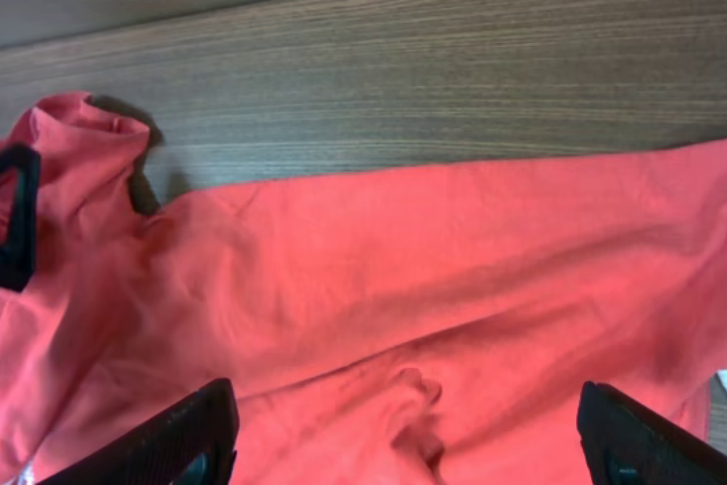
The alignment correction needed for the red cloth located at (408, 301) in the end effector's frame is 0.006 m to the left and 0.070 m down.
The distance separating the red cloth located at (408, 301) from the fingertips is 0.167 m.
